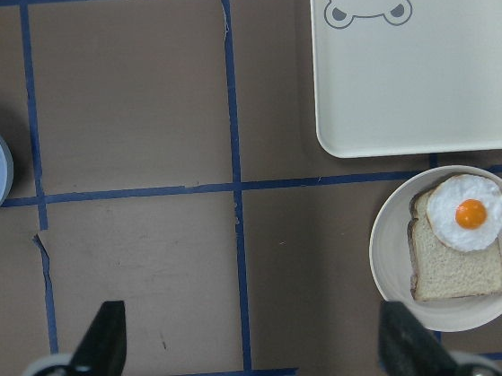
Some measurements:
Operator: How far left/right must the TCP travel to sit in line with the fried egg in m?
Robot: right: 0.271
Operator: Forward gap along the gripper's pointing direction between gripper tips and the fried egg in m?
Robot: 0.320
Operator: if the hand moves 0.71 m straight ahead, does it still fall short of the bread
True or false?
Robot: False.
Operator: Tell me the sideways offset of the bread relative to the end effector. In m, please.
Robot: right: 0.257
